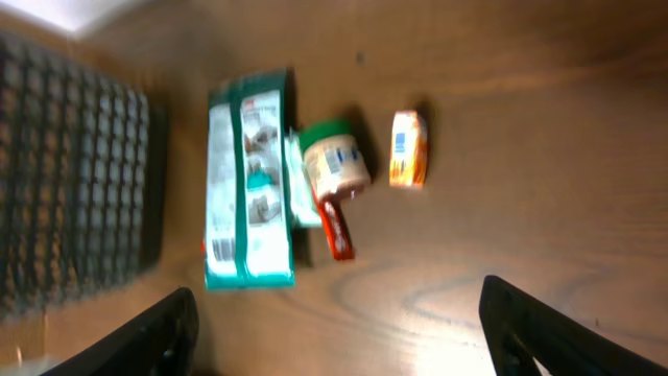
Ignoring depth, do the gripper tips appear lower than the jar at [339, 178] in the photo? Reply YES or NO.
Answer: YES
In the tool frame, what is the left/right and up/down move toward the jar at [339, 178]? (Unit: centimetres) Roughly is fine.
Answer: 1 cm to the right / 7 cm down
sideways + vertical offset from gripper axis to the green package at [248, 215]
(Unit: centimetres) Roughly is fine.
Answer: 11 cm to the left / 15 cm down
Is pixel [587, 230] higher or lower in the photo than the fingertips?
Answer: higher
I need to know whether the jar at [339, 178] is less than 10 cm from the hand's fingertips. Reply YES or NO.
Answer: NO
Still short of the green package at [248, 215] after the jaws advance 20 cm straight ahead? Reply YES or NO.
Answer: YES
